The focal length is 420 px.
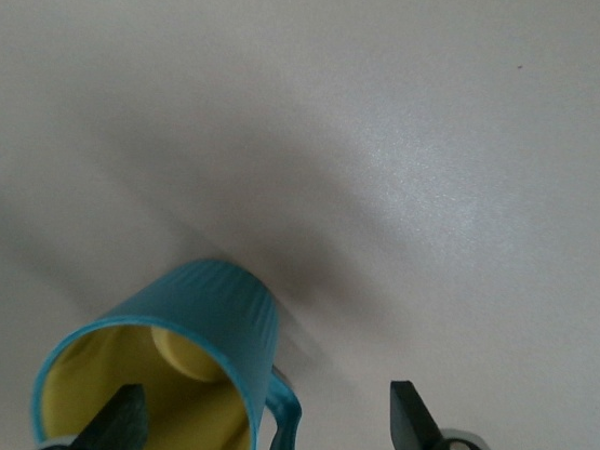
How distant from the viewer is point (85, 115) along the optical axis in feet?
0.743

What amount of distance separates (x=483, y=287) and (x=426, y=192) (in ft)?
0.201

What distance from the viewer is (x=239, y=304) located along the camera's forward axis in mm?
195

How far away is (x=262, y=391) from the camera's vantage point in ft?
0.565

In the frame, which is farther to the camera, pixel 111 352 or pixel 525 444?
pixel 525 444

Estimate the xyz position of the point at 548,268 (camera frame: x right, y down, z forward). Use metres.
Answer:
(0.133, 0.023, 0.222)

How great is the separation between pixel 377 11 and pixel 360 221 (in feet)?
0.345

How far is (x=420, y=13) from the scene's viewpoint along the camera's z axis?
20.8 centimetres

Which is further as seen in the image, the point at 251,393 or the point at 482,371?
the point at 482,371

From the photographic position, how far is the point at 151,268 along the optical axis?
23.7 centimetres

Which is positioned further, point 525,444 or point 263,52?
point 525,444

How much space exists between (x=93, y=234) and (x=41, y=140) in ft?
0.192

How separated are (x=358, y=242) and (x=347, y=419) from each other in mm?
106

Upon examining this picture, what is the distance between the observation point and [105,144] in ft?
0.749

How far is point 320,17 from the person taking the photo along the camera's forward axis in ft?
0.694

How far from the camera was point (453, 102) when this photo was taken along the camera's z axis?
0.699ft

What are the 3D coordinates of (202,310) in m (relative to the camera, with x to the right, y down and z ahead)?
(-0.040, 0.035, 0.170)

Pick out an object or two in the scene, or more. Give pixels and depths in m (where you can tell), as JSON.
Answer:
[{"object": "loop handle", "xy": [283, 435]}, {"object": "cup", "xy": [190, 333], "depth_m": 0.152}]
